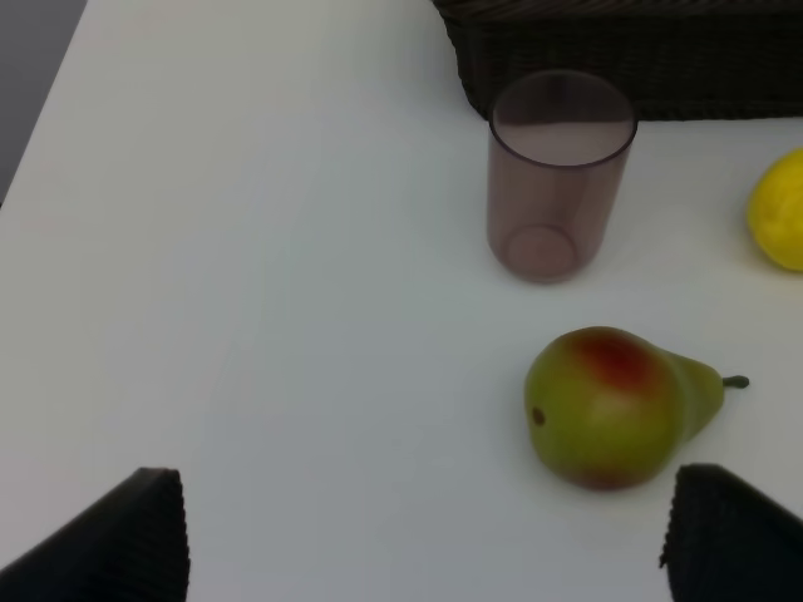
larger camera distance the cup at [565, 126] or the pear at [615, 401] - the cup
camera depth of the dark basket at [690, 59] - 45 cm
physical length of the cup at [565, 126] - 11 cm
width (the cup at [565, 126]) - 7 cm
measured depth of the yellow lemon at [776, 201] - 40 cm
